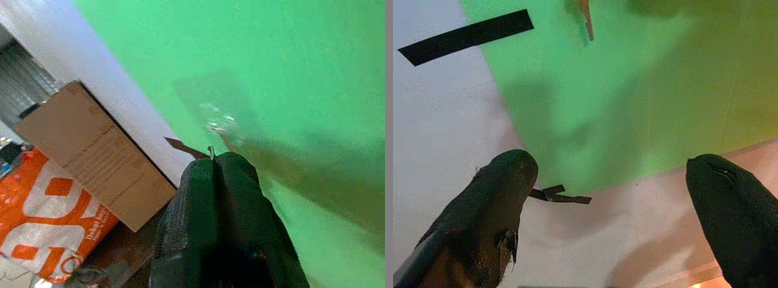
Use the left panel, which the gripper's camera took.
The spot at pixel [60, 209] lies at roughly 630 millimeters from the camera.
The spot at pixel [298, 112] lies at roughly 70 millimeters from the camera.
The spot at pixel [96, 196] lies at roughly 580 millimeters from the camera.
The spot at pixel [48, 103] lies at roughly 510 millimeters from the camera.
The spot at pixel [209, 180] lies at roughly 77 millimeters from the camera.
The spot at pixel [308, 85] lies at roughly 61 millimeters from the camera.
